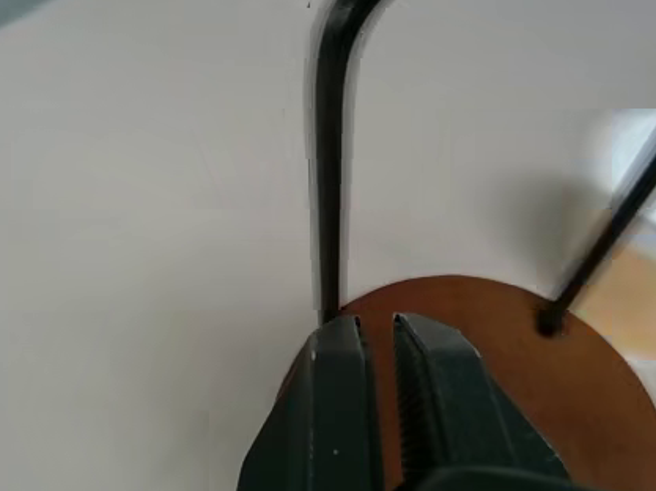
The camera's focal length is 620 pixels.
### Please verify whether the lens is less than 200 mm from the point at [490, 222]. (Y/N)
N

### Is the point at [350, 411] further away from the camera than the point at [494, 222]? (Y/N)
N

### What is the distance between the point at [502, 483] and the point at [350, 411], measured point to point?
Approx. 17 mm

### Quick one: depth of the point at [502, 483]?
Approx. 61 mm

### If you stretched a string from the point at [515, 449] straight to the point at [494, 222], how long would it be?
Approx. 272 mm

